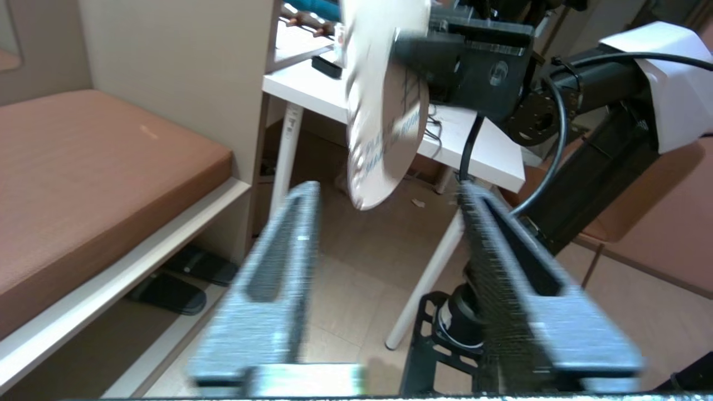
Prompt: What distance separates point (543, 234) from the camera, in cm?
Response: 50.5 centimetres

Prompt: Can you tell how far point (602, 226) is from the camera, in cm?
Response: 116.9 centimetres

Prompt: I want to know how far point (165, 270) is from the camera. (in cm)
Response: 108.3 centimetres

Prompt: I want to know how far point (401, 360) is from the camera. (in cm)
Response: 118.5 centimetres

